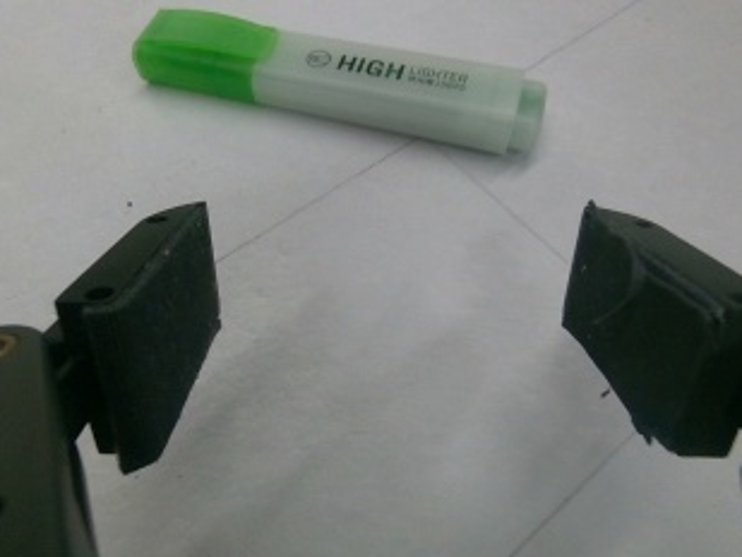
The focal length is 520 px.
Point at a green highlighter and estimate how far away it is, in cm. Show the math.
Position in the image: (452, 102)
Endpoints: (139, 37), (542, 118)
Size in pixels = √((542 − 139)² + (118 − 37)²) = 411 px
Real size ≈ 11.9 cm
Depth = focal length × real size / size in pixels = 520 × 11.9 / 411 = 15.1 cm
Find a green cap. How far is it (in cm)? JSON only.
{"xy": [200, 49], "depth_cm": 15.0}
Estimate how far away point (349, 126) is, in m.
0.155
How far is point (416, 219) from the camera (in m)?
0.139
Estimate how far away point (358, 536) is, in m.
0.104
